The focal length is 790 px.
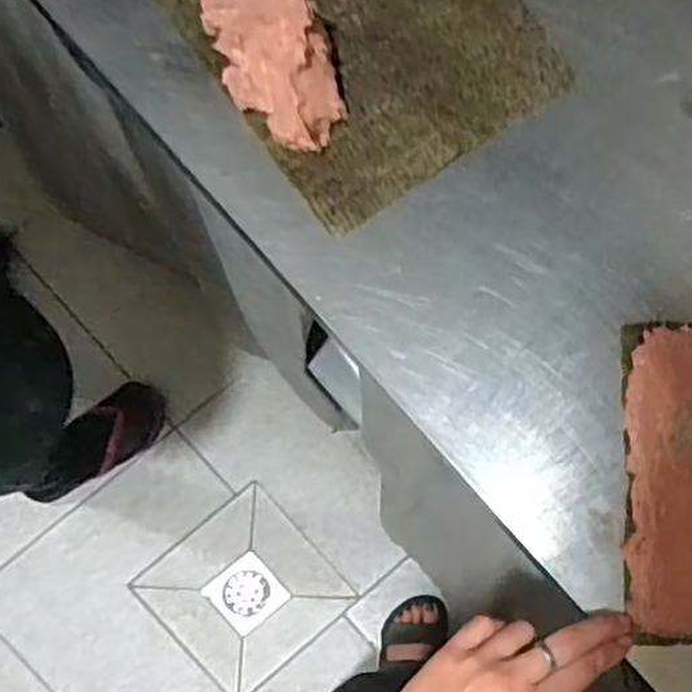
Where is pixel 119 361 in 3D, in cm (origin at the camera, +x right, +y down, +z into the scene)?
(-32.6, 3.7, 131.3)

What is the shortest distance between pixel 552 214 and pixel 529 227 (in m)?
0.02

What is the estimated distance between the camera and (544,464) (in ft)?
1.51

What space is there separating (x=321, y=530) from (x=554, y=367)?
33.44 inches

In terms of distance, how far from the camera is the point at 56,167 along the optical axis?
1235 mm

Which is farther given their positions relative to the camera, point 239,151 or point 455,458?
point 239,151

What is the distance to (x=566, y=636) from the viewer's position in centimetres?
39.8

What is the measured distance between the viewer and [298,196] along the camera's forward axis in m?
0.52

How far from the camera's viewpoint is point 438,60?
0.54 meters

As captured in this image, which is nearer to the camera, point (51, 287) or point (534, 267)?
point (534, 267)

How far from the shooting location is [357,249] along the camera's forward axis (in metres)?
0.51

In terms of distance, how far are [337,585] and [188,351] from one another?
427 mm

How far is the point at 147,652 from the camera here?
3.979 ft

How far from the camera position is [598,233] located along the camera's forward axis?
497 millimetres

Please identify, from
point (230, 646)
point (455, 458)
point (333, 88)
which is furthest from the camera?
point (230, 646)

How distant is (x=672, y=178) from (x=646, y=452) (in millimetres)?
181

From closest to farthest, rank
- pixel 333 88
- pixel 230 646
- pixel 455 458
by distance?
pixel 455 458 → pixel 333 88 → pixel 230 646

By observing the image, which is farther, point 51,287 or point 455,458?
point 51,287

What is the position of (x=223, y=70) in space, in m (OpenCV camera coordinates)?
(-0.063, -0.152, 0.532)

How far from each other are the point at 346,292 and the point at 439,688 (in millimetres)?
237

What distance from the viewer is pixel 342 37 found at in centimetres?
54.6

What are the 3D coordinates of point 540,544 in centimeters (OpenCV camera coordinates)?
(11.3, 11.6, 44.4)

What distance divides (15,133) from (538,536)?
0.97 meters
